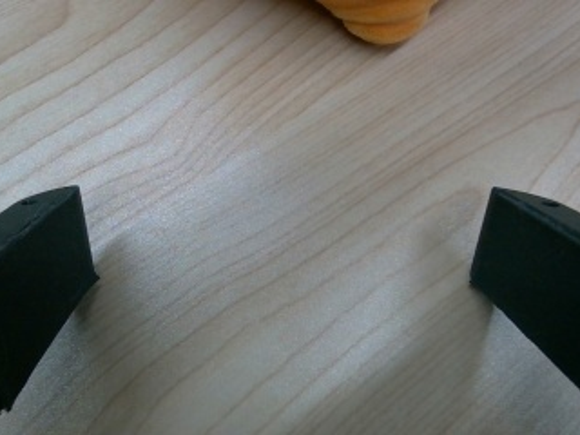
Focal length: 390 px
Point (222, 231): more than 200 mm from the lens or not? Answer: No
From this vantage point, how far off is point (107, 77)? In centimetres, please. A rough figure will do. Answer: Roughly 11 cm
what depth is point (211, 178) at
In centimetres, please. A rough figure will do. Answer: Roughly 10 cm
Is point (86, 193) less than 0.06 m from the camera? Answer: No
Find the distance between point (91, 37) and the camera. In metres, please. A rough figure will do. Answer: Roughly 0.12 m
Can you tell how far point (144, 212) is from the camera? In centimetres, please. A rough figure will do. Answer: Roughly 10 cm
